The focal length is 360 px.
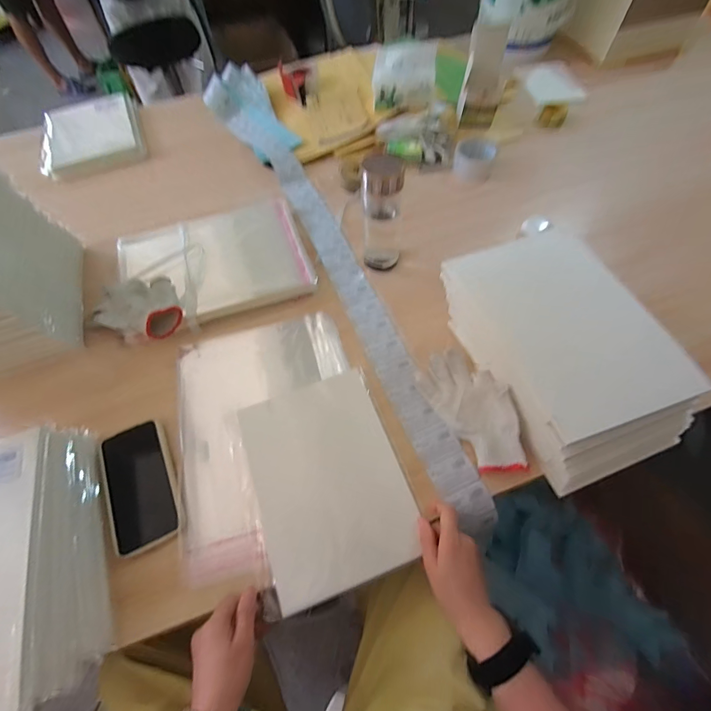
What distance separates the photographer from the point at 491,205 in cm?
77.6

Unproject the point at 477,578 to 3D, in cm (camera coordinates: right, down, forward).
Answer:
(13.4, 24.5, 40.1)

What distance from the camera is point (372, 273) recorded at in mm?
657

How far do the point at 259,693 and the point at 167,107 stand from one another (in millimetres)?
1247

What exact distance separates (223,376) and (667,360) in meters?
0.566

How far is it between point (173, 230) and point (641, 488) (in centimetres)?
120.0

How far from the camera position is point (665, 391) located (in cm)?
39.5

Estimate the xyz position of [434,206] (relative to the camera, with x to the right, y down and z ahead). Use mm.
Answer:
(170, -320, 785)

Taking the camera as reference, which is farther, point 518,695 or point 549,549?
point 549,549

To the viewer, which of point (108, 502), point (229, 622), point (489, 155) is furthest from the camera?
point (489, 155)

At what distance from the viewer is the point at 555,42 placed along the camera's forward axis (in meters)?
1.020

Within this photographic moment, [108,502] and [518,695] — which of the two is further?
[108,502]

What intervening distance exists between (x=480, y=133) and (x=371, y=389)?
2.381 ft

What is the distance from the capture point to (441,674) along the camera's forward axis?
1.314 ft

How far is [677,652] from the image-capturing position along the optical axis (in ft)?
2.515

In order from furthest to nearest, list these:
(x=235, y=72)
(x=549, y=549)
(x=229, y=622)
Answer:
(x=235, y=72), (x=549, y=549), (x=229, y=622)

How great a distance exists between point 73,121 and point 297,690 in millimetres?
1589

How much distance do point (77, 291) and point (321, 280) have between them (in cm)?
42.7

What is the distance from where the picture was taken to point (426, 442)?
49.9cm

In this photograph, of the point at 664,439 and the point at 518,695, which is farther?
the point at 664,439

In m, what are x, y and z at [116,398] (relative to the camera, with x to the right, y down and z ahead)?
(-0.363, 0.065, 0.553)

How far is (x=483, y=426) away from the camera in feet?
1.624

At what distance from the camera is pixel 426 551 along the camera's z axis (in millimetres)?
422
